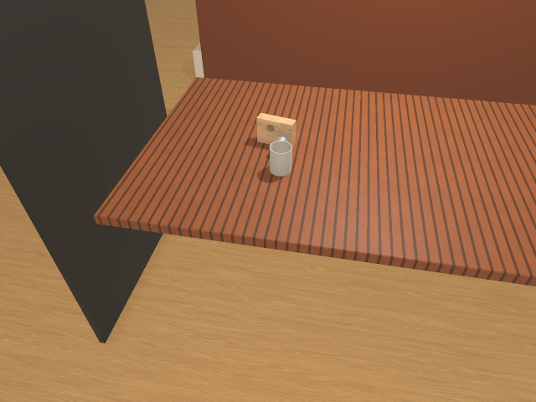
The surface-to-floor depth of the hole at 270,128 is 1.7 cm.
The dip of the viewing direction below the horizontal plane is 42 deg.
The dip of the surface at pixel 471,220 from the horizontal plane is 0 deg.
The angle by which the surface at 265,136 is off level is 90 deg.
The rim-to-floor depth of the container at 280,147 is 6.5 cm.
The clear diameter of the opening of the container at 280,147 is 5.4 cm.
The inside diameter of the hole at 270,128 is 2.3 cm.
